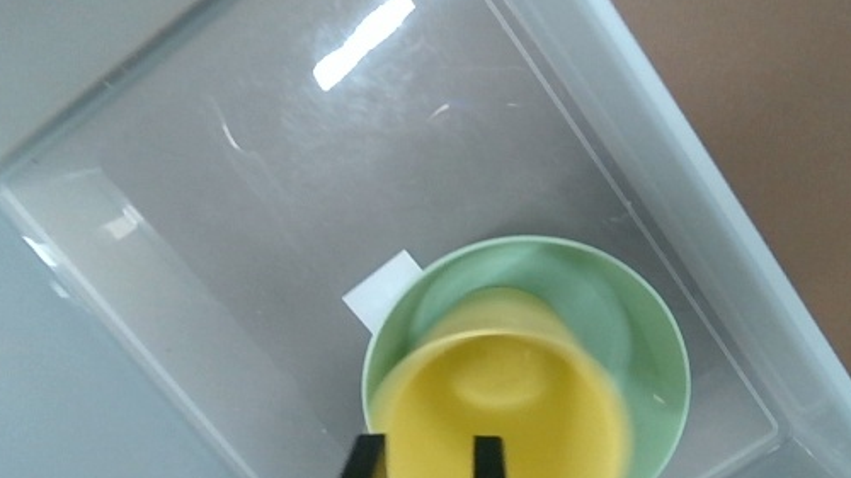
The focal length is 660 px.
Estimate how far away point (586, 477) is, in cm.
22.6
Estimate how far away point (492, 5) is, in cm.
25.3
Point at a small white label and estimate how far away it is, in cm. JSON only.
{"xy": [375, 290], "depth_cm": 27.9}
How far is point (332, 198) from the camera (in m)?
0.270
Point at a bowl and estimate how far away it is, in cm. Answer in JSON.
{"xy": [645, 354], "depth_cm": 26.1}
